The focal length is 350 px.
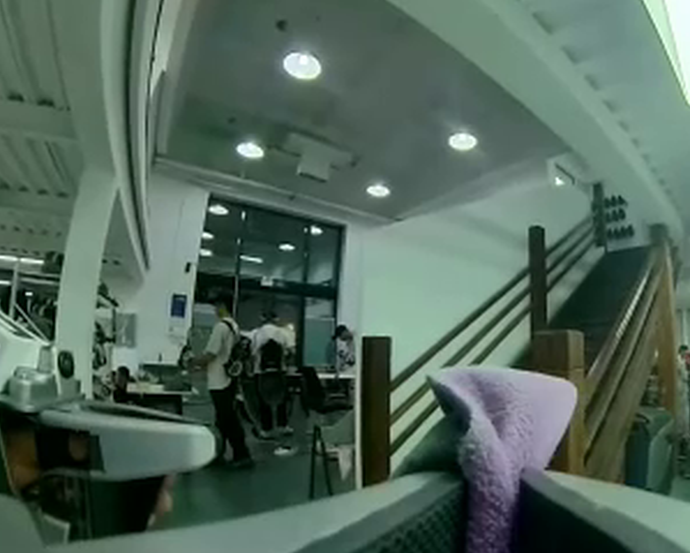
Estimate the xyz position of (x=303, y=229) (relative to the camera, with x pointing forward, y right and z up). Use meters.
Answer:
(8.335, -0.949, 1.059)

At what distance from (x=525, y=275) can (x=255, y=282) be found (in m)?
5.800

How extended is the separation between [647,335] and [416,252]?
1868 millimetres

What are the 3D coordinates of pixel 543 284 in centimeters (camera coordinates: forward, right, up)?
(338.0, 212.7, -6.7)

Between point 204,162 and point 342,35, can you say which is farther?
point 204,162

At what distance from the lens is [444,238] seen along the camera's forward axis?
2870 millimetres

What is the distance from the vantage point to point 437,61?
169.04 inches

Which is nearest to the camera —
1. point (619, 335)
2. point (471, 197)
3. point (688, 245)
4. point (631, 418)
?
point (619, 335)

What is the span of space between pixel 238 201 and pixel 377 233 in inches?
236.04

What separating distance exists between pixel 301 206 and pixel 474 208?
217.38 inches

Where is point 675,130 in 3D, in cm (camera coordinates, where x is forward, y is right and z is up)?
(142.0, 191.4, 100.7)

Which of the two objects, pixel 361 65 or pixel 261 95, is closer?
pixel 361 65

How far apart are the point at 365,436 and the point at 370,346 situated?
0.620 metres

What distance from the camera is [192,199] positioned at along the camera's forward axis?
24.428ft

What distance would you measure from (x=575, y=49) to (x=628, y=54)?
10.49 inches

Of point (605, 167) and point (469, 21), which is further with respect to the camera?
point (605, 167)

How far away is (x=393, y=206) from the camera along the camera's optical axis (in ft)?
24.150

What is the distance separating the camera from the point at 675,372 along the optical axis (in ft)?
6.235

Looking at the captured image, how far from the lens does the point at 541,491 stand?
0.072m

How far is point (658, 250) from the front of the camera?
2153 millimetres

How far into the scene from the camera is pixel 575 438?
1012 mm

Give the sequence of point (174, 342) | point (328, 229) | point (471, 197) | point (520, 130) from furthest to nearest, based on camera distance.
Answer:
point (328, 229)
point (174, 342)
point (471, 197)
point (520, 130)

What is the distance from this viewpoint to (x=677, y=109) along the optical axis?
49.82 inches
